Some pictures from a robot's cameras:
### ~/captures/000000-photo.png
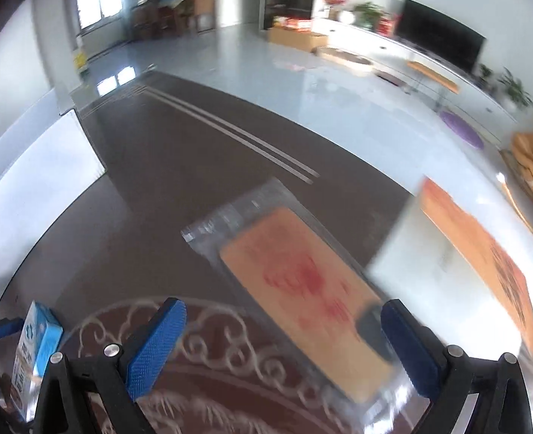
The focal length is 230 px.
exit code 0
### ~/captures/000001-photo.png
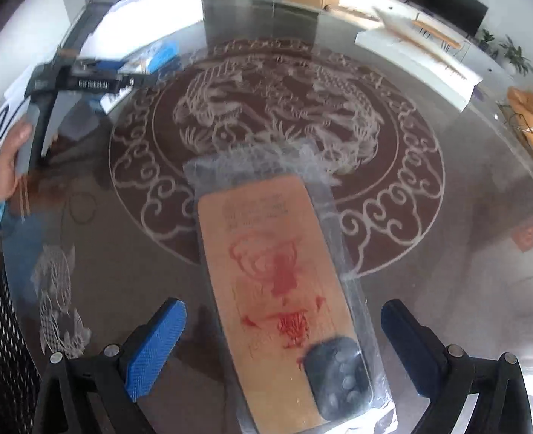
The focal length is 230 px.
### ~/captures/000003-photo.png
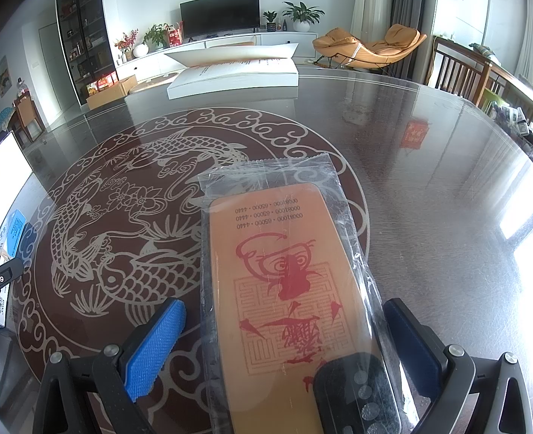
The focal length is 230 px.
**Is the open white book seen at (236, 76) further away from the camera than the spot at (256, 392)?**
yep

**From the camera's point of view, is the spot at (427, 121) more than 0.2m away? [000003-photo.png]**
yep

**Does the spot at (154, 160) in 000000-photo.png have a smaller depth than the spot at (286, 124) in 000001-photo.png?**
nope

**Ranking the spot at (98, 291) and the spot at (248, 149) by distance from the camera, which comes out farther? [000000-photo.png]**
spot at (248, 149)

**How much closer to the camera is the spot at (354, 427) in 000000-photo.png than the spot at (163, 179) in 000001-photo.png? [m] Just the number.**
0.092

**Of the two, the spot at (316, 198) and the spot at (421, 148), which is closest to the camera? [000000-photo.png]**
spot at (316, 198)

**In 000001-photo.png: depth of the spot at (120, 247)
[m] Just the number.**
0.181

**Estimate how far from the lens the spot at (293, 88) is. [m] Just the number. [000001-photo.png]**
0.268

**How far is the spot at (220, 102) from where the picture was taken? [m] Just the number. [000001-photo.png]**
0.255

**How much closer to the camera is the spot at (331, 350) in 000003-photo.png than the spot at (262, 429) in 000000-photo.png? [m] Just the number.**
0.035

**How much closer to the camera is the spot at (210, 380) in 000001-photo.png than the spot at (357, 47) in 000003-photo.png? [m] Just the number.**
1.150

